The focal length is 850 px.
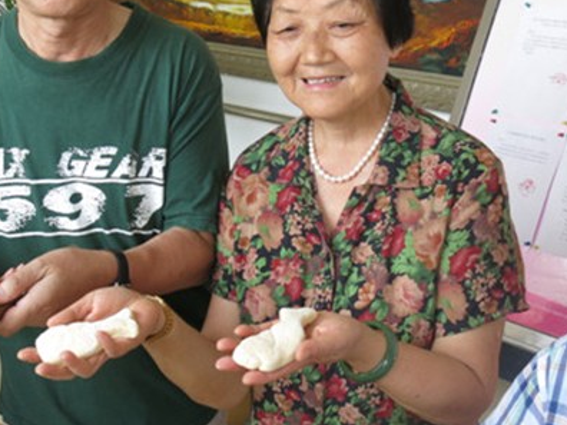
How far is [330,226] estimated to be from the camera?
49.9 inches

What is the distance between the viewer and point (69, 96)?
4.51 feet

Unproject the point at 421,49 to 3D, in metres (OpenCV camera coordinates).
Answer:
(0.47, -0.56, 2.99)

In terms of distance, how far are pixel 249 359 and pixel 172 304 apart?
461 mm

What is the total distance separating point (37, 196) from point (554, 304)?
1.29m

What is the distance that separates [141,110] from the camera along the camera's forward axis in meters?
1.39

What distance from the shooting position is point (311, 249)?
1.25 meters

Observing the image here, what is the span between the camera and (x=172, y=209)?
1.39 meters

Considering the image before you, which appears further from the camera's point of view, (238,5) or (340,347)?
(238,5)

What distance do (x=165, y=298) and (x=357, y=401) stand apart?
1.32 feet

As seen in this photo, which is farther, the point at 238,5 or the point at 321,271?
the point at 238,5

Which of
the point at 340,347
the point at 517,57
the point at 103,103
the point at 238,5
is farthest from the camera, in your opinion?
the point at 238,5

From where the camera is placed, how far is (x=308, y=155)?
4.28 ft

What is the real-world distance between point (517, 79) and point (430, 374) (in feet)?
4.22

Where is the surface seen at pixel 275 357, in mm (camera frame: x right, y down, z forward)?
(-11, 179, 1068)

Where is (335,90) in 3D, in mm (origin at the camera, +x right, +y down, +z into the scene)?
(72, -170, 1204)

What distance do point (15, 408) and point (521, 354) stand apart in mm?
1214

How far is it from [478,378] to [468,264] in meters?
0.16

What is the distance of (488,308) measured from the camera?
120 cm

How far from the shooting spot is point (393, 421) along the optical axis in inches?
49.4

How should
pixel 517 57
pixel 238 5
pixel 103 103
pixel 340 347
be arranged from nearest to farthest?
pixel 340 347, pixel 103 103, pixel 517 57, pixel 238 5

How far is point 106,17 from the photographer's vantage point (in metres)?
1.41

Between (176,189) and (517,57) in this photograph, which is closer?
(176,189)
